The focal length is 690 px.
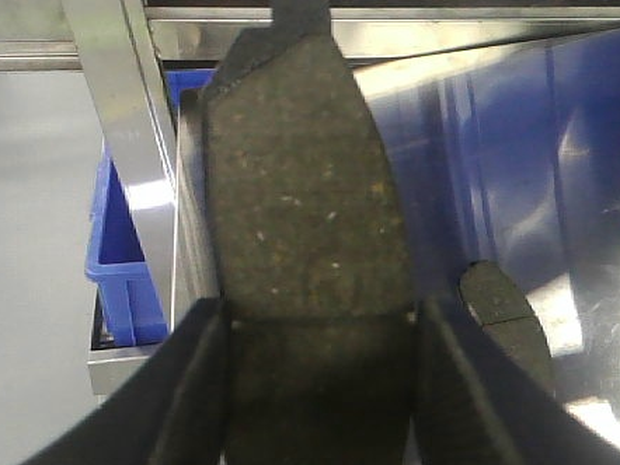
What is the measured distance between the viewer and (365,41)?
65.3 cm

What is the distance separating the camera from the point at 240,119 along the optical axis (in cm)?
11.1

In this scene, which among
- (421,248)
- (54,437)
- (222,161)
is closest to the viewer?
(222,161)

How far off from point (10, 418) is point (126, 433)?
1.416 meters

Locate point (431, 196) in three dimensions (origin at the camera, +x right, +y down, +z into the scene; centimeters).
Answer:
(8.9, -2.6, 50.5)

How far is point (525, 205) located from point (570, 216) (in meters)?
0.031

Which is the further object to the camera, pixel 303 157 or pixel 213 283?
pixel 213 283

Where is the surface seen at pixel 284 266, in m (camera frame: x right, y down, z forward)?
(-0.004, 0.005, 0.108)

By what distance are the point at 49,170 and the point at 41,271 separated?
0.399m

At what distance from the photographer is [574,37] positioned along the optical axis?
26.48 inches

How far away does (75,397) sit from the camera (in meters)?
1.374

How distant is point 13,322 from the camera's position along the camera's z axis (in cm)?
152.0

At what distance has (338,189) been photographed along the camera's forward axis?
0.109 m

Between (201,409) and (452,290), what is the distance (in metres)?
0.361

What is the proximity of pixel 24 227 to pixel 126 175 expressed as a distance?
117.3cm

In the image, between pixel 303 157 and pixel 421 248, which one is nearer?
pixel 303 157

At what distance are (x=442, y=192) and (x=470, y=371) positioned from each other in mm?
421

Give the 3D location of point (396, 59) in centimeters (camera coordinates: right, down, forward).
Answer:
(8.4, -16.9, 66.4)

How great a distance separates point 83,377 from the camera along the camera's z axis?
55.26 inches

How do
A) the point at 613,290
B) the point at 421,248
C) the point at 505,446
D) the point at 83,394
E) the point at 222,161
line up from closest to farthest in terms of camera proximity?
the point at 505,446 → the point at 222,161 → the point at 613,290 → the point at 421,248 → the point at 83,394

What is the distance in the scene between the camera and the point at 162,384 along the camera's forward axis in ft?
0.289

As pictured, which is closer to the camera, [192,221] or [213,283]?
[213,283]

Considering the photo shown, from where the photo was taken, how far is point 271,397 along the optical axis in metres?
0.111
